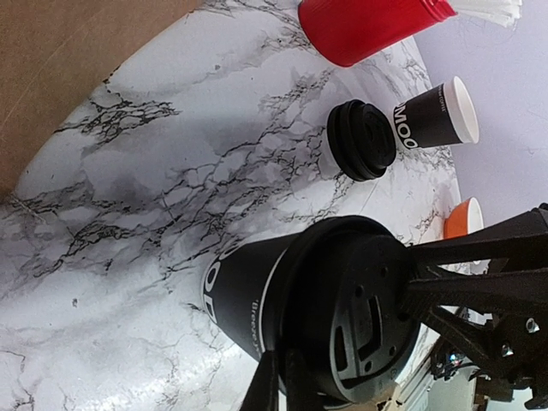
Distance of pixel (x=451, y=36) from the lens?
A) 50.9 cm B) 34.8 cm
A) 50.9 cm
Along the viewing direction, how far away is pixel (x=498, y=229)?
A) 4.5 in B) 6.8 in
A) 4.5 in
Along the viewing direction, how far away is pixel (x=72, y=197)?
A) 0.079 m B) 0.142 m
B) 0.142 m
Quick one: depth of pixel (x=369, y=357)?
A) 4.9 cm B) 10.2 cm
B) 10.2 cm
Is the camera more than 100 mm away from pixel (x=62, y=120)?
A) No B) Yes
B) Yes
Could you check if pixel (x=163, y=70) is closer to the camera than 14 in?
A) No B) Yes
B) Yes
